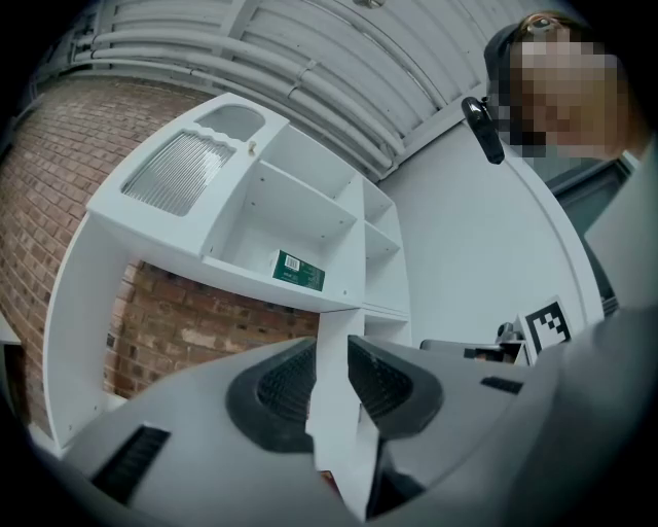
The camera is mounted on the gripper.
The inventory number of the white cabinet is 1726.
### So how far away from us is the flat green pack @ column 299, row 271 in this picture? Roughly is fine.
40 cm

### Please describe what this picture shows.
The picture shows a gripper in front of a white shelving cabinet holding a green box, with a brick surface behind the cabinet and a person whose face is pixelated at the upper right.

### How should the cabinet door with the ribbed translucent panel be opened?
It should be pulled gently by its small knob, without pressing on the ribbed panel.

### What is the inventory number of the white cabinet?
The inventory number of the white cabinet is 1726.

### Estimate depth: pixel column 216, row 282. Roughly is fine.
38 cm

